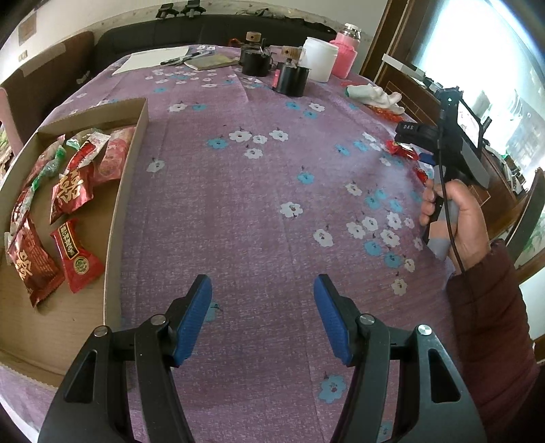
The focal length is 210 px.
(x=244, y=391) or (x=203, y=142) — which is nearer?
(x=244, y=391)

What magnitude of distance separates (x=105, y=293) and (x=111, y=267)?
21 millimetres

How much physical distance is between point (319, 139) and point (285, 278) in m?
0.20

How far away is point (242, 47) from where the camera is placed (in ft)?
1.18

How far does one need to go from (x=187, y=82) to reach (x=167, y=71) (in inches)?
4.49

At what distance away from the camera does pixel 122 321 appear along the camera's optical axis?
0.364 feet

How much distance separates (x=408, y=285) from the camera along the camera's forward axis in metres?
0.17

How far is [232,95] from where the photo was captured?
0.936 feet

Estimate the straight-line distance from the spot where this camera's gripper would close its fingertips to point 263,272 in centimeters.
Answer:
2.2

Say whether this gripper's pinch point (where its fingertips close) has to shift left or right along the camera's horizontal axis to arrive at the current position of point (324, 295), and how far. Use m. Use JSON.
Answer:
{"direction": "right", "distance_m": 0.030}

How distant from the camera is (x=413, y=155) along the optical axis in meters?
0.29

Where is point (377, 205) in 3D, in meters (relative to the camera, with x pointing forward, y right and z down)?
(0.215, 0.132, -0.021)

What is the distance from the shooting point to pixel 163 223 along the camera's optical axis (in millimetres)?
158

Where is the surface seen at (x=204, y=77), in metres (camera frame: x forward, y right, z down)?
(0.325, -0.111, -0.282)

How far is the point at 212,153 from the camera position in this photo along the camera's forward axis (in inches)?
8.28

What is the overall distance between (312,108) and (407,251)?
264mm

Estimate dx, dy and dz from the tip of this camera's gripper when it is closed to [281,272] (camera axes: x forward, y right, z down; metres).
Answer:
(0.025, 0.015, 0.002)

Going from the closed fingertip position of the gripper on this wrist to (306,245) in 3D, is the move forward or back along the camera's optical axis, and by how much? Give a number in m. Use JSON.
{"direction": "forward", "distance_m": 0.041}

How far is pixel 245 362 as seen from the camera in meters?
0.12

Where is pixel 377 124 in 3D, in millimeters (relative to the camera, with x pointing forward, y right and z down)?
(322, 217, -188)

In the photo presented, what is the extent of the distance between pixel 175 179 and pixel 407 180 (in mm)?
312

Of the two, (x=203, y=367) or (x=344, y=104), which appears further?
(x=344, y=104)

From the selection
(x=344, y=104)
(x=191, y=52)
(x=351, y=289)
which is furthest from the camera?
(x=191, y=52)

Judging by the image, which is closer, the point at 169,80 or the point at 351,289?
the point at 351,289

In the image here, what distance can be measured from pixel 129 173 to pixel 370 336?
0.668 feet

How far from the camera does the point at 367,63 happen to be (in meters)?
1.14

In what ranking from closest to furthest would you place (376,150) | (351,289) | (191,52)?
(351,289), (376,150), (191,52)
